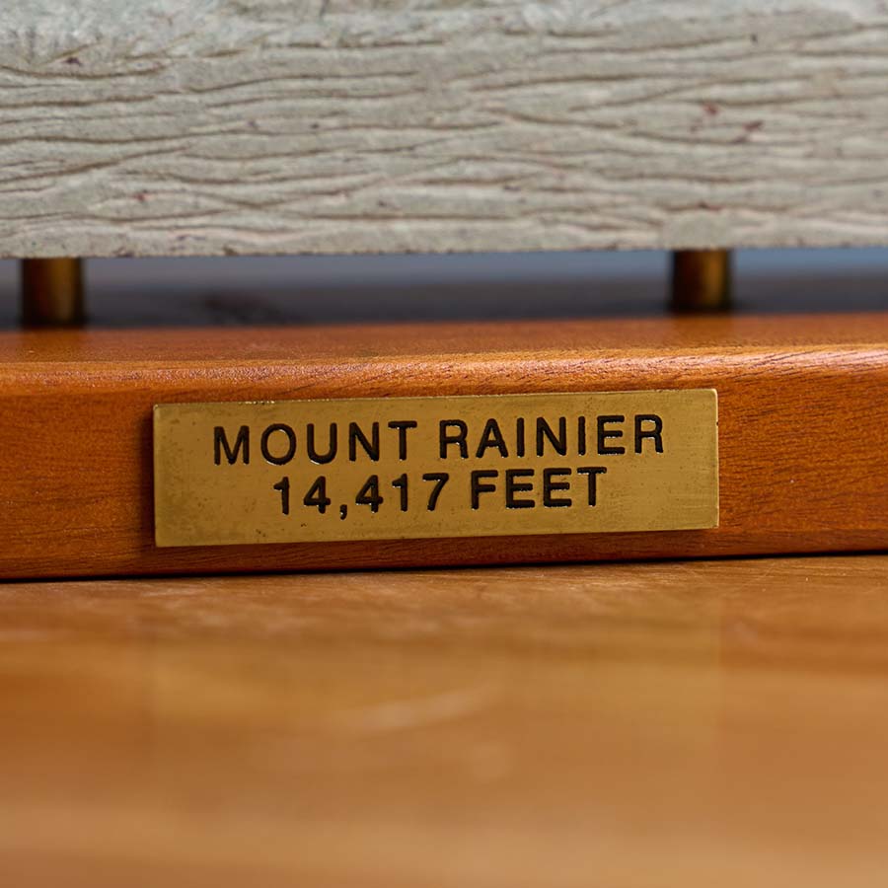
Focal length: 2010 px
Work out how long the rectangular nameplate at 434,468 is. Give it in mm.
58
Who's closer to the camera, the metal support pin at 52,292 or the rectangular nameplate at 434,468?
rectangular nameplate
